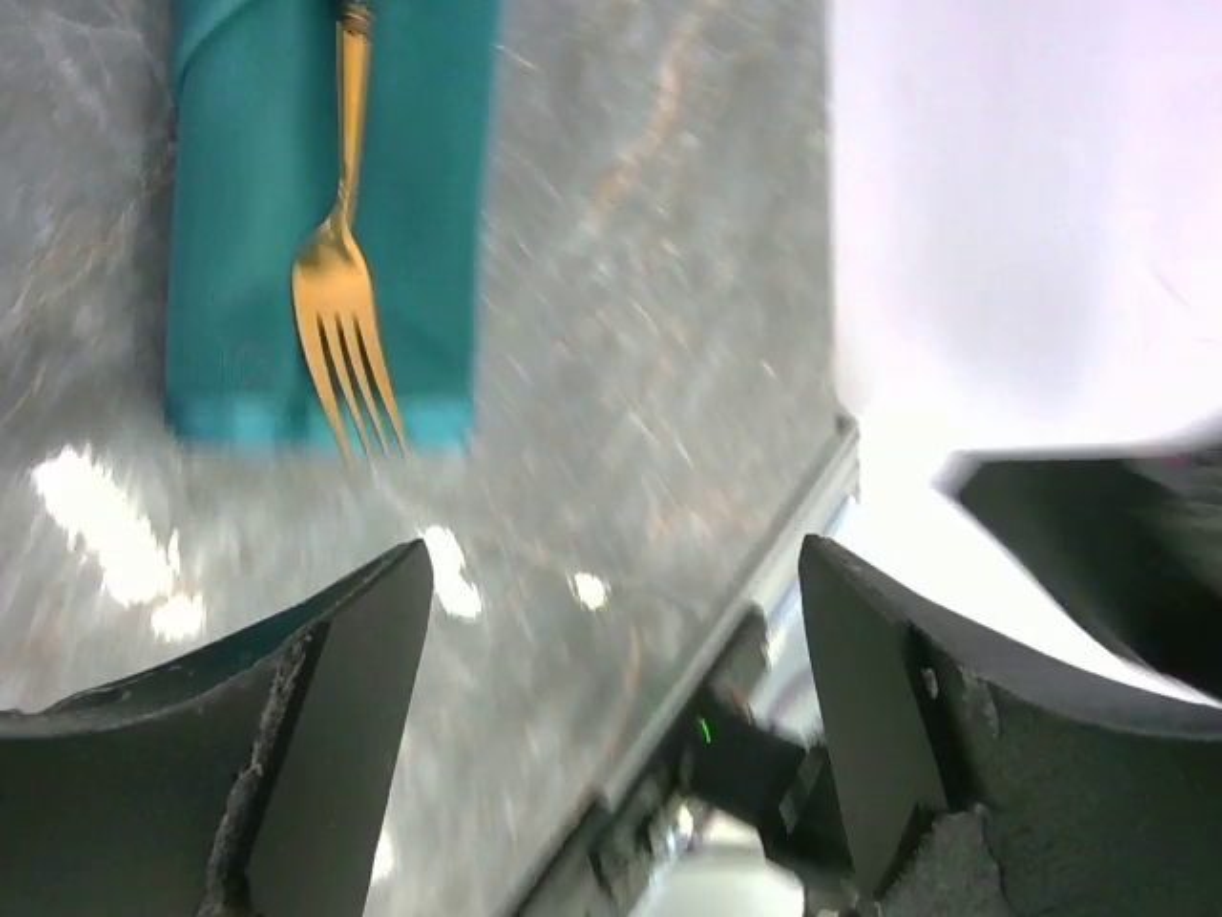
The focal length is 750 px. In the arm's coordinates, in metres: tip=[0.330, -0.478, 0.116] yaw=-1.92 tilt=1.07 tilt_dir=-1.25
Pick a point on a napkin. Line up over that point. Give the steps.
Napkin: at (252, 67)
Where the gripper would land: (290, 459)
Gap right in the image ≈ -0.005 m
Gap up in the image ≈ 0.098 m
Image right, in the arm's axes = (cos(yaw), sin(yaw)) = (cos(-1.92), sin(-1.92)) = (-0.342, -0.940)
Image up, in the arm's axes = (-sin(yaw), cos(yaw)) = (0.940, -0.342)
Move = gap right × image right + gap up × image up = -0.005 × (-0.342, -0.940) + 0.098 × (0.940, -0.342) = (0.094, -0.029) m
New position = tip + move = (0.330, -0.478) + (0.094, -0.029) = (0.424, -0.507) m
Length of the move = √(0.094² + (-0.029)²) = 0.098 m
Lined up already (within 0.02 m)? 0.098 ≥ 0.02, so no
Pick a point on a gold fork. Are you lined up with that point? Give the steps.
Gold fork: at (333, 287)
Where the gripper would land: (290, 459)
Gap right in the image ≈ 0.010 m
Gap up in the image ≈ 0.047 m
Image right, in the arm's axes = (cos(yaw), sin(yaw)) = (cos(-1.92), sin(-1.92)) = (-0.342, -0.940)
Image up, in the arm's axes = (-sin(yaw), cos(yaw)) = (0.940, -0.342)
Move = gap right × image right + gap up × image up = 0.010 × (-0.342, -0.940) + 0.047 × (0.940, -0.342) = (0.041, -0.025) m
New position = tip + move = (0.330, -0.478) + (0.041, -0.025) = (0.371, -0.503) m
Length of the move = √(0.041² + (-0.025)²) = 0.048 m
Lined up (within 0.02 m)? 0.048 ≥ 0.02, so no
